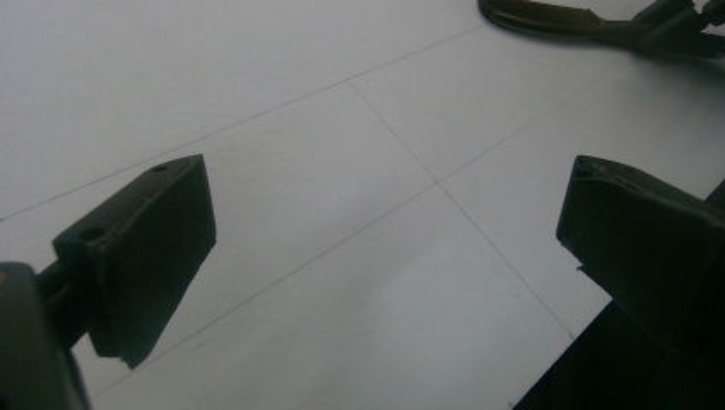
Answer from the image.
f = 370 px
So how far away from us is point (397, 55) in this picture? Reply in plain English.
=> In camera coordinates, point (397, 55) has a depth of 26.5 cm.
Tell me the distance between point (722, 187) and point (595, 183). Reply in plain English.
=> The estimated distance from point (595, 183) to point (722, 187) is 27.4 cm.
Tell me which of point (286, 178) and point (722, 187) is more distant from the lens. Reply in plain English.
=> Checking point (286, 178) against point (722, 187), the farther from the camera turns out to be point (722, 187).
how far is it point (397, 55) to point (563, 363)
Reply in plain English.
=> The segment joining point (397, 55) and point (563, 363) has a length of 21.6 cm.
